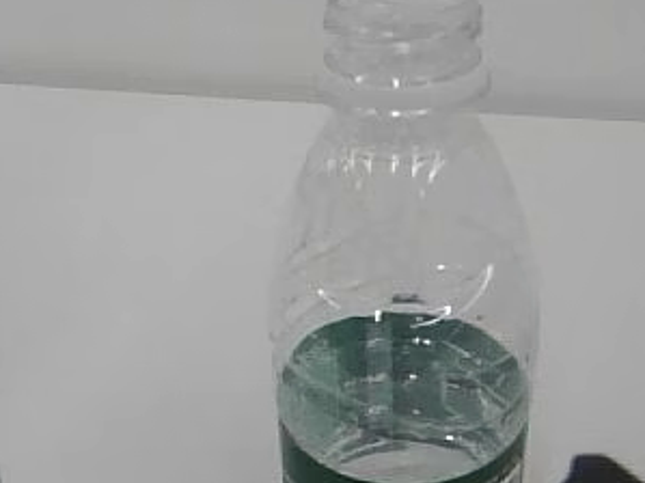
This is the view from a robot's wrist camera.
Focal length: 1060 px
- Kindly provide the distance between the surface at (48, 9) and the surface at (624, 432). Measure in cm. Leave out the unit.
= 39.5
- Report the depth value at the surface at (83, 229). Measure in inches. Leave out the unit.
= 19.1
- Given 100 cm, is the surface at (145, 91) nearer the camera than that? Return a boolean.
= true
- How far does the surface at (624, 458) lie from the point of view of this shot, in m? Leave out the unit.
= 0.343
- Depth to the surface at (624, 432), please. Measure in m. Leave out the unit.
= 0.354
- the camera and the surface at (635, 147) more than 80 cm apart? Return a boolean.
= false
